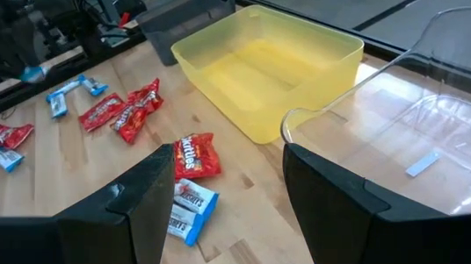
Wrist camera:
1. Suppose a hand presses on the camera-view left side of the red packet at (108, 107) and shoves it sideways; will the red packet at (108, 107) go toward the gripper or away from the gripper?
toward the gripper
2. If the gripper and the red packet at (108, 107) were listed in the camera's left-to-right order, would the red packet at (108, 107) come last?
no
